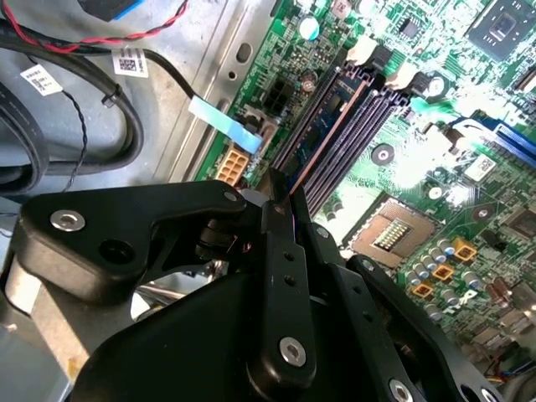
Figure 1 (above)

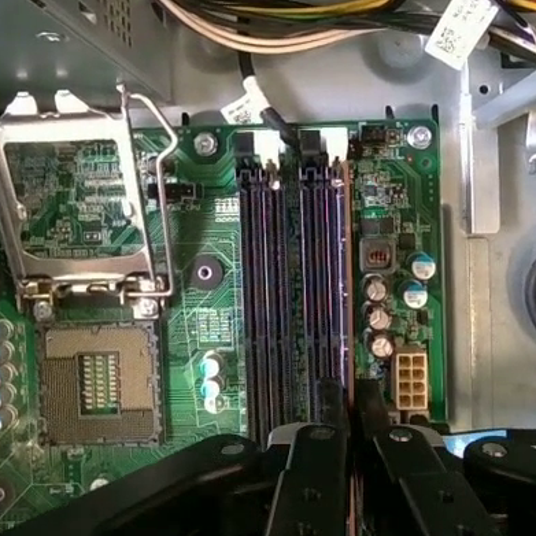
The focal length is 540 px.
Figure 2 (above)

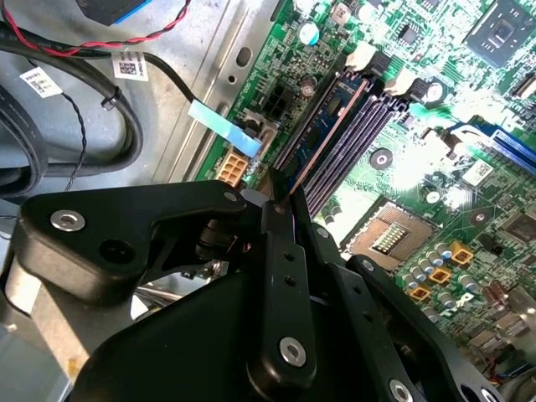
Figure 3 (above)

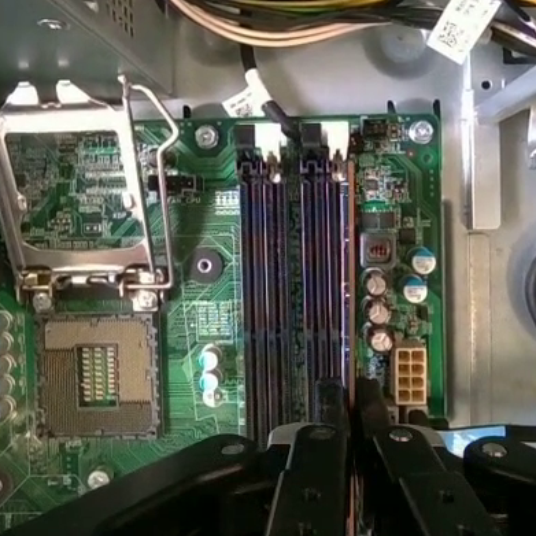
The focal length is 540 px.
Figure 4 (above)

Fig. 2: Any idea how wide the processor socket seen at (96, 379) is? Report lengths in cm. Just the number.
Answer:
4.0
